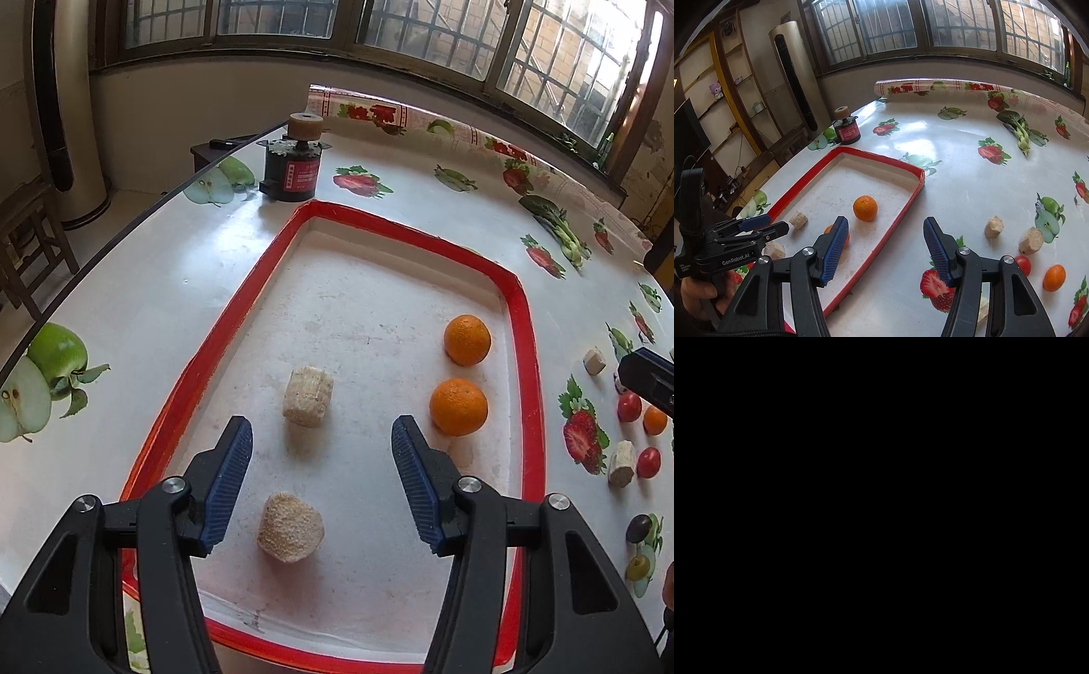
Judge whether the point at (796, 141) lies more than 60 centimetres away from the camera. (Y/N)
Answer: Y
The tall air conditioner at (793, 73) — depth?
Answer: 138 centimetres
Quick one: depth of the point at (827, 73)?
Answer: 167 centimetres
